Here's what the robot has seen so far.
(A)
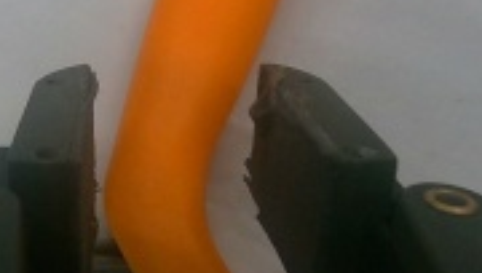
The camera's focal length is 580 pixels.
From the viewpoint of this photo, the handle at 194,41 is 114 mm away.
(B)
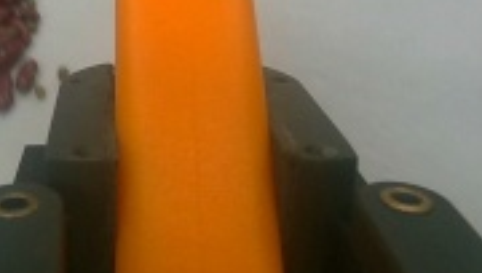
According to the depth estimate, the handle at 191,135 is 73 mm from the camera.
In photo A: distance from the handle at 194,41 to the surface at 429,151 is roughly 55 mm
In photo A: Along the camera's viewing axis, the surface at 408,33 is 135 mm out.
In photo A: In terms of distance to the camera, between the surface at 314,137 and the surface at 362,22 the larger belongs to the surface at 362,22.
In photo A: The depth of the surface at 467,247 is 67 mm.
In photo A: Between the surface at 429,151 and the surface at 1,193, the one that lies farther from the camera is the surface at 429,151.
